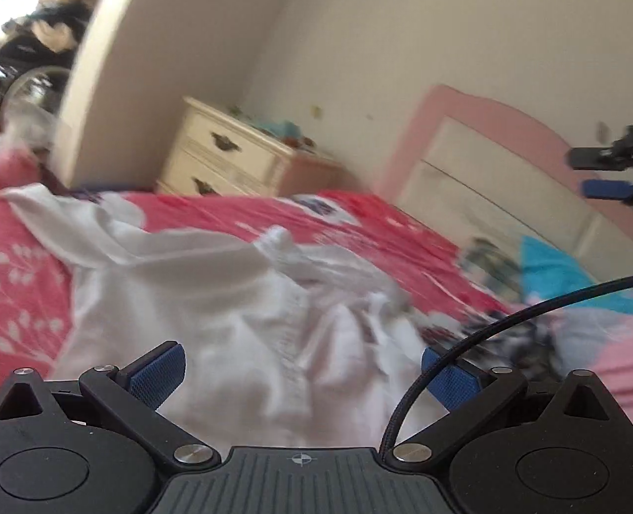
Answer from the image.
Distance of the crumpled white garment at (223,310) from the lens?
36.3 cm
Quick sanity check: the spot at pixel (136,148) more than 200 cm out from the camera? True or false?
false
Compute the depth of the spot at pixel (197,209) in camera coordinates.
55.1 cm
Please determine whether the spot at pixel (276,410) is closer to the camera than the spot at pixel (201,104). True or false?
true
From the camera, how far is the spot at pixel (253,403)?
27.1 cm
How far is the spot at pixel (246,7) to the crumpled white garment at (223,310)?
154.2 cm
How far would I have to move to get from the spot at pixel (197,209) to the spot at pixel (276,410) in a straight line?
36.9 cm
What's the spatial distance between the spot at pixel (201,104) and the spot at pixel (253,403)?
125.2 cm
